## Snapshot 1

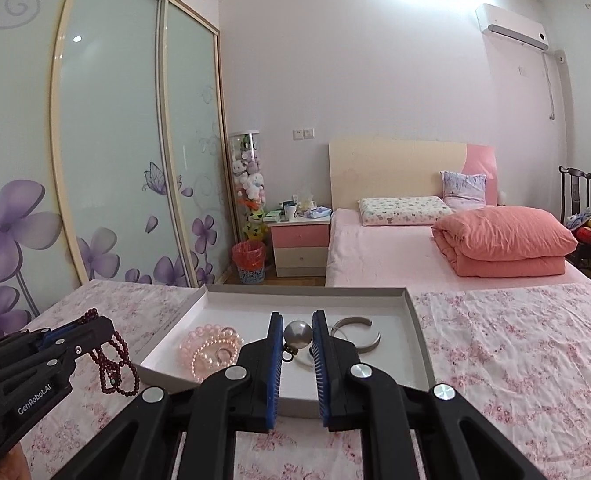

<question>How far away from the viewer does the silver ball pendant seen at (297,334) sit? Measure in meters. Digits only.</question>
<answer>0.12</answer>
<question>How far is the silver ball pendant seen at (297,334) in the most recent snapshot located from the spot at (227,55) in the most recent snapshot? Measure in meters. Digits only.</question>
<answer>2.64</answer>
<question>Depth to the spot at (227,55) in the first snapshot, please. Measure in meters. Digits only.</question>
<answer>2.00</answer>
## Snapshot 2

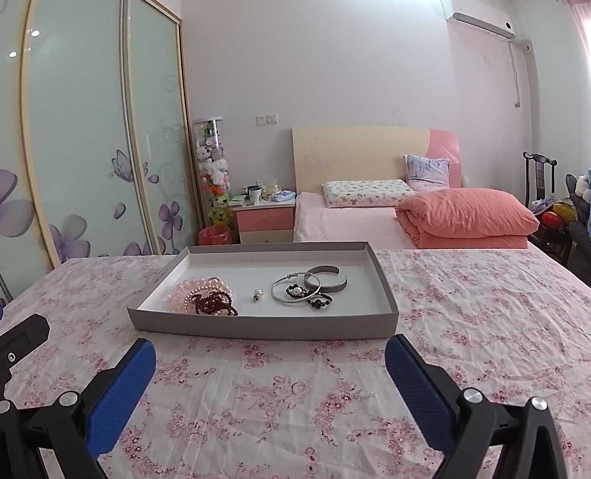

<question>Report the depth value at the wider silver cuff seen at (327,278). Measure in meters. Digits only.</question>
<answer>0.42</answer>
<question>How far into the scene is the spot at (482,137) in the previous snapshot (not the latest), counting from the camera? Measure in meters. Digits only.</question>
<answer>1.85</answer>
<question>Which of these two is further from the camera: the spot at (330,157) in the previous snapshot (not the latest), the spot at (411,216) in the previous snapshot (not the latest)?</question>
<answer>spot at (330,157) in the previous snapshot (not the latest)</answer>
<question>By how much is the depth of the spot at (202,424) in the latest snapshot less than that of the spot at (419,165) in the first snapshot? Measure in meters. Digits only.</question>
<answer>1.80</answer>
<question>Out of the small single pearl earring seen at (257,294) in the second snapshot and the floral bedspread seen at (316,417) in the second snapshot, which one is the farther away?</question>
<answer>small single pearl earring</answer>
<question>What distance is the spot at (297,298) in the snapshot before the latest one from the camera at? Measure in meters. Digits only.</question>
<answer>0.41</answer>
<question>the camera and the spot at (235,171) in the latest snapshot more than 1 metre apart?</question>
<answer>Yes.</answer>
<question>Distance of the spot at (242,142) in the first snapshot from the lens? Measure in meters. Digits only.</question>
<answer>2.09</answer>
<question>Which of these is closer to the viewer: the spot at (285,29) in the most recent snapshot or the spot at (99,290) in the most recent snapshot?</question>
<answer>spot at (99,290) in the most recent snapshot</answer>
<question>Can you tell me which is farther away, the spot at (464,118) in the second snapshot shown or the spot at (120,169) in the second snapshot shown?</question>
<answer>spot at (464,118) in the second snapshot shown</answer>
